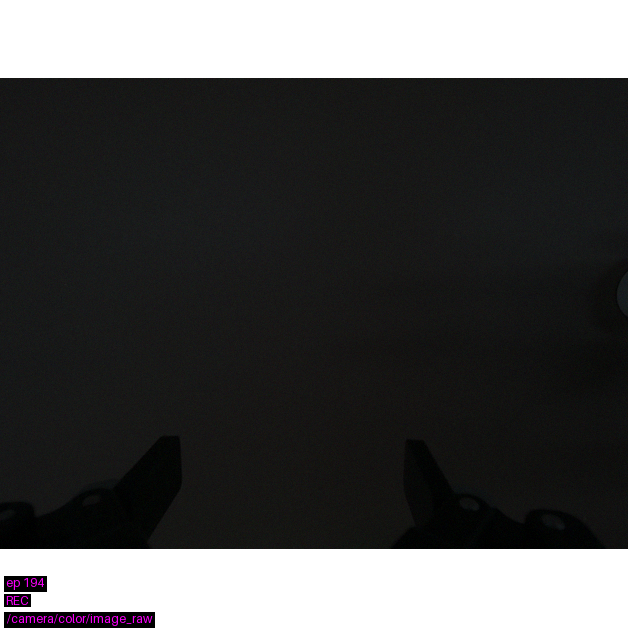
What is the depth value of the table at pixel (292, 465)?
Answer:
64.4 cm.
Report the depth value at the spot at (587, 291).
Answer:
59.5 cm.
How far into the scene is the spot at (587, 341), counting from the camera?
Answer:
60.7 cm.
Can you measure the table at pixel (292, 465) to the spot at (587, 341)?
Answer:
52.2 cm.
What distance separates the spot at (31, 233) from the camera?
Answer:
58.4 cm.
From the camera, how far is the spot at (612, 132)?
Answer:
55.9 cm.
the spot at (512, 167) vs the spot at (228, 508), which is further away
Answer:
The spot at (228, 508).
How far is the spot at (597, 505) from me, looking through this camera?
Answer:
64.5 cm.
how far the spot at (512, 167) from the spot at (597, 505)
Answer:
58.2 cm.
